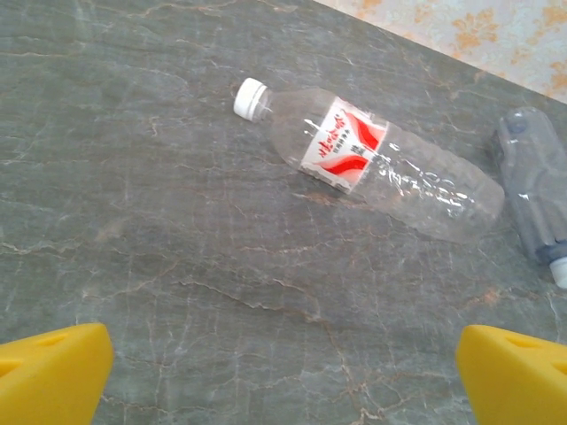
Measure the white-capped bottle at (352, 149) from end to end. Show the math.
Real size ≈ 22.4 cm
Edges: (238, 92), (494, 221)
Size in the image = sqrt((494 - 238)^2 + (221 - 92)^2) = 287 px
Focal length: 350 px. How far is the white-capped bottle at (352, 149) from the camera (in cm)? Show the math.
Depth = focal length * real size / size in the image = 350 * 22.4 / 287 = 27.3 cm
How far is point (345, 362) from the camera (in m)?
0.235
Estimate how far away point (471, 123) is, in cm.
40.7
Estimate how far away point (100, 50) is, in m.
0.328
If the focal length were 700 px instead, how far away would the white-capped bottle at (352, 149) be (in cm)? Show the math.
Depth = focal length * real size / size in the image = 700 * 22.4 / 287 = 54.6 cm
